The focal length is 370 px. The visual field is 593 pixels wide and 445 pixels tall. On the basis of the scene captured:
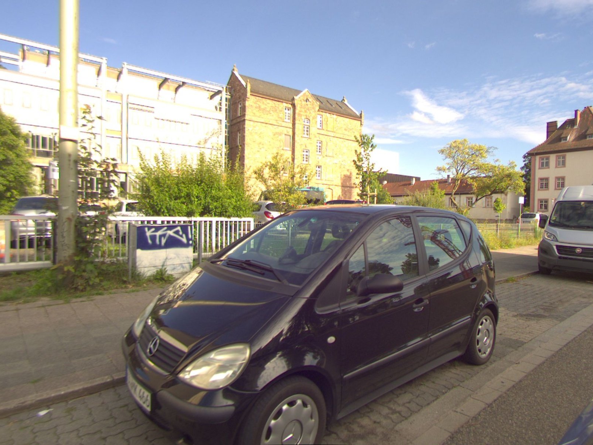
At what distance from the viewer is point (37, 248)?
7.31 metres

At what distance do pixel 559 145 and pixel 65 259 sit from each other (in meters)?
67.4

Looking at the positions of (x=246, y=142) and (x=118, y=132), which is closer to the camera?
(x=118, y=132)

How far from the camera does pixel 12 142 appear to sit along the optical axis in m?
28.0

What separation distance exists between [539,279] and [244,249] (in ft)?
27.9

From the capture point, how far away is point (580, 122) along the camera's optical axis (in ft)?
183

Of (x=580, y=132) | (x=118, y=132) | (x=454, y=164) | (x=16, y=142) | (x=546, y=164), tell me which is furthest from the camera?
(x=546, y=164)

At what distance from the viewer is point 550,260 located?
9.23 meters

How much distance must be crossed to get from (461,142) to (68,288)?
18.7 metres

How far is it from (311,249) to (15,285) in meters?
5.86

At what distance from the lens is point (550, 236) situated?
9.44 metres

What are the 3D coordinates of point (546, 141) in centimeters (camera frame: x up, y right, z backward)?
(1263, 4064, -5827)

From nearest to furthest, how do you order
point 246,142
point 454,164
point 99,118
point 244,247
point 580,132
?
point 244,247 < point 99,118 < point 454,164 < point 246,142 < point 580,132

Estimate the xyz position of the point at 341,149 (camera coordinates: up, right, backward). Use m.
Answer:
(11.67, 7.58, -60.66)

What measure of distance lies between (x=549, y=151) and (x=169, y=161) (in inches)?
2537

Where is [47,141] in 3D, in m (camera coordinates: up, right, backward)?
(7.91, -25.15, -38.01)

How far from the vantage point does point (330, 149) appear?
59.3 metres

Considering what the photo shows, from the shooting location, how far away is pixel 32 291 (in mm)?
5881

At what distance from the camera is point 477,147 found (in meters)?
17.3

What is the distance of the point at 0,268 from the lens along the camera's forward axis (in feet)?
22.9

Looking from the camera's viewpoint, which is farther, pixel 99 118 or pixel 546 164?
pixel 546 164

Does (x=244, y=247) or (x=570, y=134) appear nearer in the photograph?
(x=244, y=247)

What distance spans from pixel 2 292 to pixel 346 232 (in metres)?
5.96
